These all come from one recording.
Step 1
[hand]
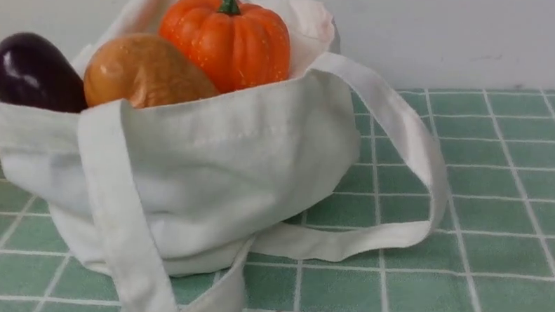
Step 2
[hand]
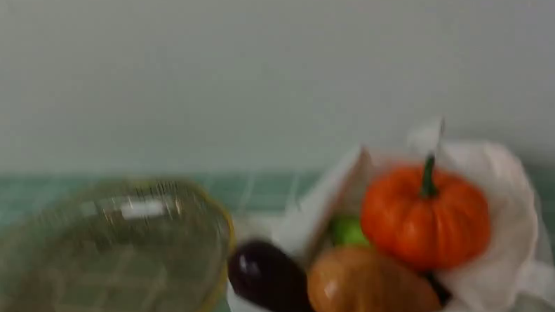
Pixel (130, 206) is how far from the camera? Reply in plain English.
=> The camera is 56.2 cm from pixel (130, 206).
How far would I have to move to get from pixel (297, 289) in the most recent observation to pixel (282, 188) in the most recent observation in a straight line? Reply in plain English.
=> 19.7 cm or so.
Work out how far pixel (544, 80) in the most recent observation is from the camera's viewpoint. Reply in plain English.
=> Somewhere near 48.7 cm.
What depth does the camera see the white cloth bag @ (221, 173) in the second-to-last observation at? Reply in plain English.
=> The depth is 31.5 cm.
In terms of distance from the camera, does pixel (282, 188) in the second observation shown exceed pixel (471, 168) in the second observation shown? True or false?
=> true
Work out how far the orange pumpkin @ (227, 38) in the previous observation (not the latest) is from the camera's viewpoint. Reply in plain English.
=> Its depth is about 36.5 cm.
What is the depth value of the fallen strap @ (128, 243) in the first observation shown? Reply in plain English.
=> About 26.7 cm.
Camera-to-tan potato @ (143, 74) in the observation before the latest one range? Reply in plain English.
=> It's 31.6 cm away.
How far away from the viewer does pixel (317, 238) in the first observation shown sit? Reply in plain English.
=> Pixel (317, 238) in the first observation shown sits about 38.8 cm away.
